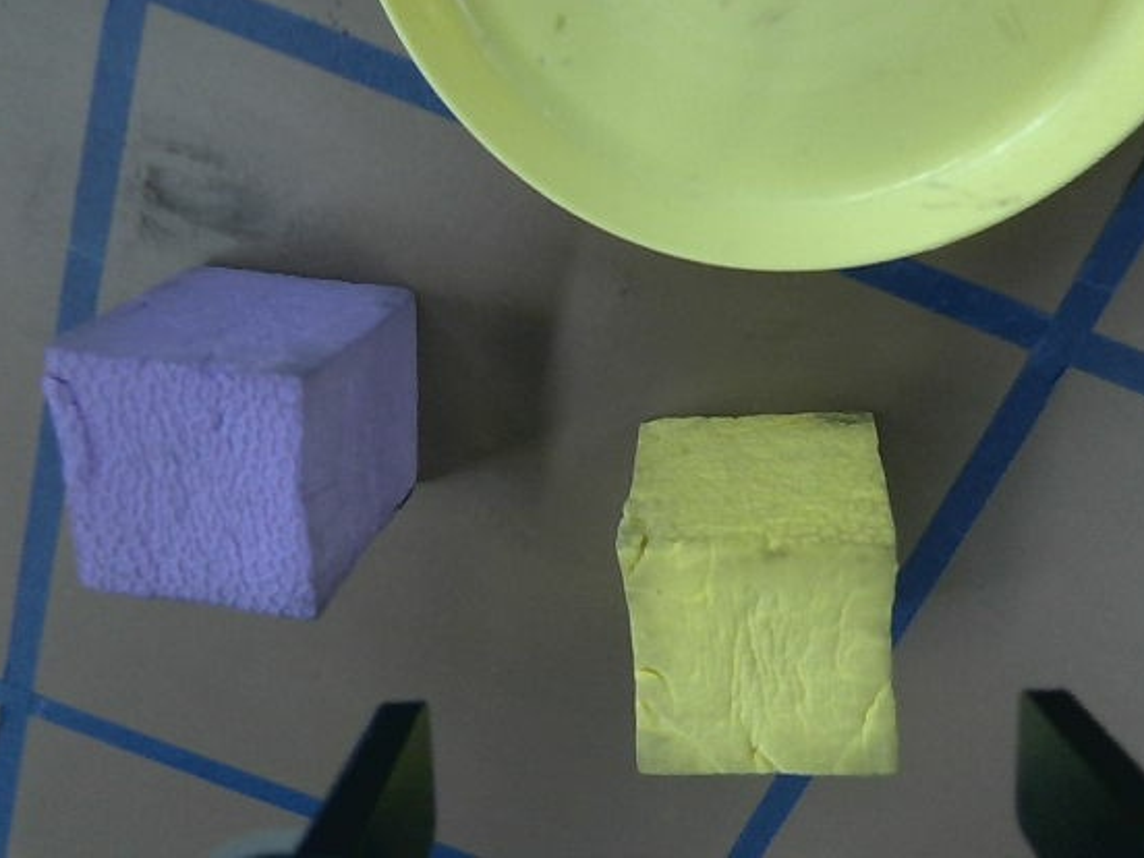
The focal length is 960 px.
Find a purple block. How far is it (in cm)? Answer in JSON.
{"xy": [233, 438], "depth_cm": 19.4}
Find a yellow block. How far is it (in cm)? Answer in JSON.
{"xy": [763, 593], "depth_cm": 19.7}
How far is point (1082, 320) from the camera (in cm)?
22.9
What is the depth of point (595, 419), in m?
0.25
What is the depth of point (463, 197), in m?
0.23
